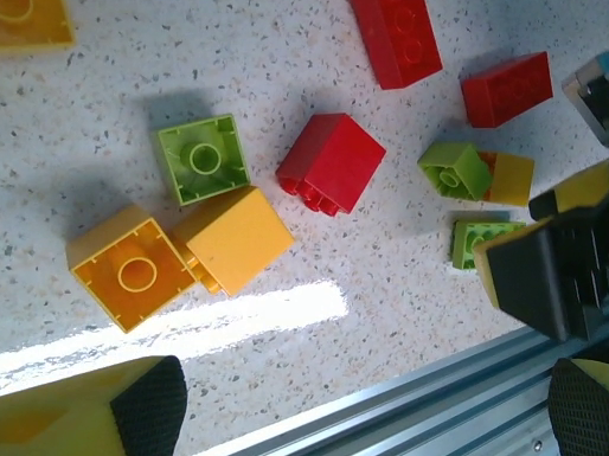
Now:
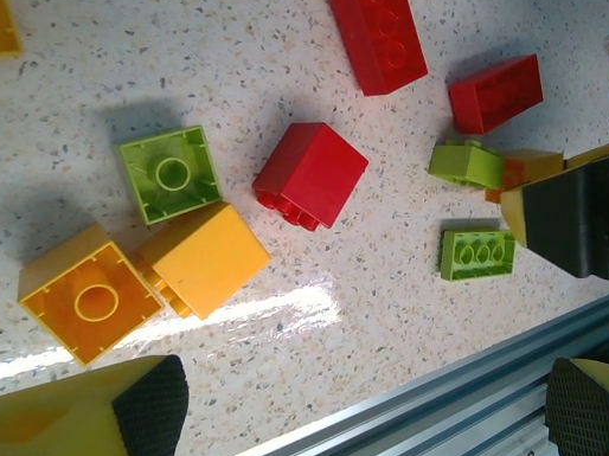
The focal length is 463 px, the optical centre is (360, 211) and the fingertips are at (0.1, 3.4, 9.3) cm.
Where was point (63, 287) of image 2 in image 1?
[107, 259]
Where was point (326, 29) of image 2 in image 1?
[346, 25]
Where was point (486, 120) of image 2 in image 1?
[497, 115]
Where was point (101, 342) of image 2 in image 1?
[141, 311]
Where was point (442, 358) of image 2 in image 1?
[453, 345]
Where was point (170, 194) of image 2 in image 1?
[201, 178]
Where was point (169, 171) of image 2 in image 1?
[200, 157]
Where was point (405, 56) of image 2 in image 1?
[421, 52]
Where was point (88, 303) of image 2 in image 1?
[130, 275]
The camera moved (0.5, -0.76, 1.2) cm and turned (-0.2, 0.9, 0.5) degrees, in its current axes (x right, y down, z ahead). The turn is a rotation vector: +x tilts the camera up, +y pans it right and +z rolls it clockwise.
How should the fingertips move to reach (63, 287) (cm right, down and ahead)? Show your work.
In image 1: (107, 259)
Lens distortion: small
With the camera's turn undone = (107, 259) rotated by (0.2, -0.9, -0.5) degrees = (98, 260)
Parallax in x = 98 - 63 = 35 px
Pixels from centre = 98 - 360 = -262 px
Depth = (focal length * move right - pixels from centre * move ahead) / parallax = (463 * 0.5 - (-262) * 1.2) / 35 = (231.5 - (-314.4)) / 35 = 545.9 / 35 = 15.6 cm
Right of the camera = (x - centre x) * depth / focal length = (63 - 360) * 15.6 / 463 = -10.0 cm
Down from the camera = (y - centre y) * depth / focal length = (287 - 211) * 15.6 / 463 = 2.6 cm
From the fingertips = (right, down, depth) - fingertips = (-10.0, 2.6, 15.6) - (0.1, 3.4, 9.3) = (-10.1, -0.8, 6.3) cm
Between the fingers? no
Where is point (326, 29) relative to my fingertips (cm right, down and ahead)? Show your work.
In image 1: (346, 25)
Lens distortion: small
With the camera's turn undone = (346, 25) rotated by (0.2, -0.9, -0.5) degrees = (337, 23)
Parallax in x = 337 - 326 = 11 px
Pixels from centre = 337 - 360 = -23 px
Depth = (focal length * move right - pixels from centre * move ahead) / parallax = (463 * 0.5 - (-23) * 1.2) / 11 = (231.5 - (-27.6)) / 11 = 259.1 / 11 = 23.6 cm
Right of the camera = (x - centre x) * depth / focal length = (326 - 360) * 23.6 / 463 = -1.7 cm
Down from the camera = (y - centre y) * depth / focal length = (29 - 211) * 23.6 / 463 = -9.3 cm
From the fingertips = (right, down, depth) - fingertips = (-1.7, -9.3, 23.6) - (0.1, 3.4, 9.3) = (-1.8, -12.7, 14.3) cm
Between the fingers? no
